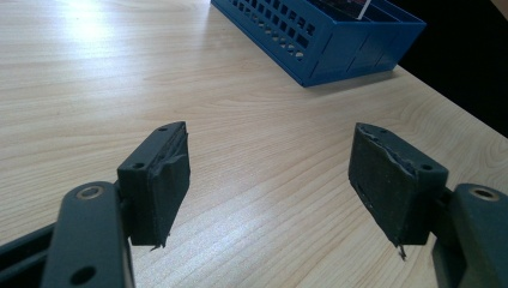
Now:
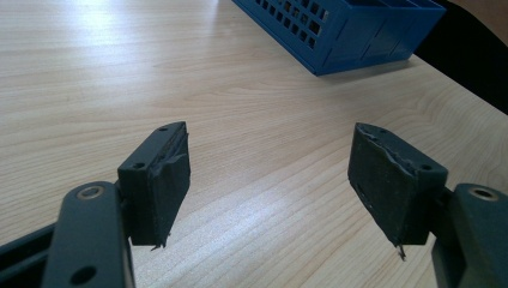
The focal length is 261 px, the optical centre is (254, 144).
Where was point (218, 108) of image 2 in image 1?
[208, 120]
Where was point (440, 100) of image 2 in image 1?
[423, 109]
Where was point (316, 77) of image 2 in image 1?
[304, 88]
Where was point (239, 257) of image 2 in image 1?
[227, 268]
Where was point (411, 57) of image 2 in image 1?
[395, 67]
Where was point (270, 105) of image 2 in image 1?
[258, 116]
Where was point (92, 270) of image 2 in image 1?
on the gripper
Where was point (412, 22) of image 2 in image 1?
[395, 35]
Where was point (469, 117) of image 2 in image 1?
[450, 126]
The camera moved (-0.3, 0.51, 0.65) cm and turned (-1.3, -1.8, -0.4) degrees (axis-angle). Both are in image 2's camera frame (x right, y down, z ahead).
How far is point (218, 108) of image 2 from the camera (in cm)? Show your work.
Same point in image 1: (208, 120)
Lens distortion: small
With the camera's turn undone = (208, 120) rotated by (1.3, 1.8, 0.4) degrees = (217, 114)
Shift in y = 114 - 108 = 6 px, too small to triangulate
Estimated depth ≈ 24.6 cm
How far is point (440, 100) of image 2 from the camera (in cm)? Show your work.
Same point in image 1: (423, 109)
Lens distortion: small
With the camera's turn undone = (423, 109) rotated by (1.3, 1.8, 0.4) degrees = (436, 103)
Shift in x = 436 - 440 = -4 px, too small to triangulate
Estimated depth ≈ 38.7 cm
